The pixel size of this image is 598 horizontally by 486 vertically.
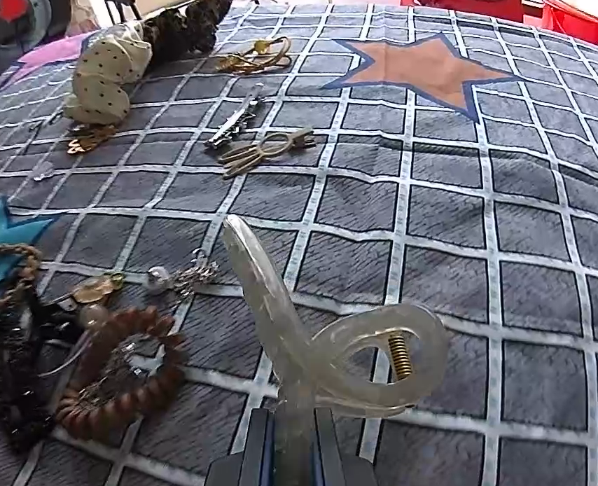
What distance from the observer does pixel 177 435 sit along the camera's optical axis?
13.9 centimetres

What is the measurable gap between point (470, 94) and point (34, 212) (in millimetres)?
301

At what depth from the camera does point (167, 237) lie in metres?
0.21

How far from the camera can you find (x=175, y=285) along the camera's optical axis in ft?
0.60

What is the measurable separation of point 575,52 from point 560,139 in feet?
0.64

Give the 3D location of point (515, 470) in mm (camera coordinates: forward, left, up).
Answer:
(117, -75, -74)

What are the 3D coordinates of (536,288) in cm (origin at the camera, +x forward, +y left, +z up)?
(16.4, -10.2, -1.6)

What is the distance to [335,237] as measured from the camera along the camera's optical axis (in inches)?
7.60

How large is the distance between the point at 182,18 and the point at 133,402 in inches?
12.54

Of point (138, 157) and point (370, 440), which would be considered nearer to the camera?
point (370, 440)

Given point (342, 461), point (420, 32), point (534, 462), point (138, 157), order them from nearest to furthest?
point (342, 461) → point (534, 462) → point (138, 157) → point (420, 32)

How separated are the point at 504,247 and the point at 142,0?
66.27 inches

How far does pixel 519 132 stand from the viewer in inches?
9.40

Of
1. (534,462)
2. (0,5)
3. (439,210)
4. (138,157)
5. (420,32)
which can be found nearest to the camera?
(534,462)

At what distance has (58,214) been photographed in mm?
233

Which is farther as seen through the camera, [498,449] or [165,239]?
[165,239]

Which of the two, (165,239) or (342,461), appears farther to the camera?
(165,239)

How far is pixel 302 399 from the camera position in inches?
4.21

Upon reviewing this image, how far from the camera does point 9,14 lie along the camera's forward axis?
1.26 meters

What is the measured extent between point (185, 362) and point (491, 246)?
5.57 inches

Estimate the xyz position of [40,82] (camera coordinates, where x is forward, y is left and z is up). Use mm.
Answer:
(418, 298, 203)

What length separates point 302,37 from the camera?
0.36 m

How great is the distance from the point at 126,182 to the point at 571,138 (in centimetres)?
28.0
